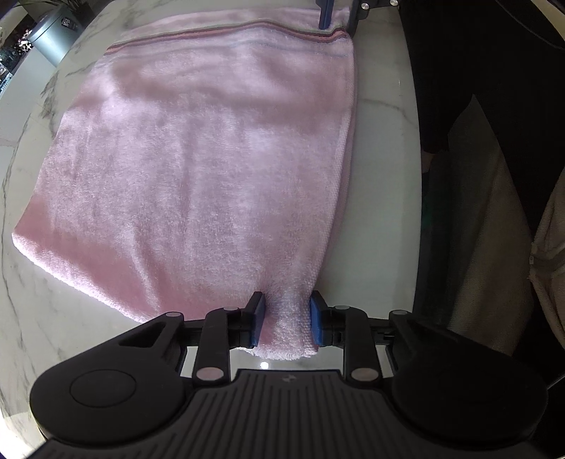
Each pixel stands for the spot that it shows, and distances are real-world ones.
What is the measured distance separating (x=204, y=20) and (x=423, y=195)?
0.910 ft

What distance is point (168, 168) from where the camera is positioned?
6.42 inches

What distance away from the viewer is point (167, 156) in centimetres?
16.5

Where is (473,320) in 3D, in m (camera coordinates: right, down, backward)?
(0.134, 0.061, -0.148)

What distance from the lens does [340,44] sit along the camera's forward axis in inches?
7.11

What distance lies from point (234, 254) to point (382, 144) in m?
0.123

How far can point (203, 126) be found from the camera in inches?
6.69

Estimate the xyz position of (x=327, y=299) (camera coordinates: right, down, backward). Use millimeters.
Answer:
(24, 40, -159)

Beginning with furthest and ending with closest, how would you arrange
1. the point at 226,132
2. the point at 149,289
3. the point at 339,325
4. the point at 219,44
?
the point at 219,44 → the point at 226,132 → the point at 149,289 → the point at 339,325

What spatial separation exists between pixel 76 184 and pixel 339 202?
212 mm

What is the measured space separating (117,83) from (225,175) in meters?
0.165

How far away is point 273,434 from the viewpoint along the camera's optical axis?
0.136ft

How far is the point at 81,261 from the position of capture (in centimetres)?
15.2

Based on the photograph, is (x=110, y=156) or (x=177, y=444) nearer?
(x=177, y=444)

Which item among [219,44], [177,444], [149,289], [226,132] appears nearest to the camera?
[177,444]

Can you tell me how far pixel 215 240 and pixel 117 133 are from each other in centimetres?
13.3

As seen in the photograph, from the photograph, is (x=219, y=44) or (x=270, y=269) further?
(x=219, y=44)

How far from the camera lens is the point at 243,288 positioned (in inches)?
5.83

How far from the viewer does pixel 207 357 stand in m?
0.068

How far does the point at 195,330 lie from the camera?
0.298 feet

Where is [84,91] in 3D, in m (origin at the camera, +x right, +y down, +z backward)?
(-0.220, -0.156, -0.187)

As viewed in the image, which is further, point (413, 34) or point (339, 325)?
point (413, 34)

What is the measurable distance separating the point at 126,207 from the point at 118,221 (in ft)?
0.039
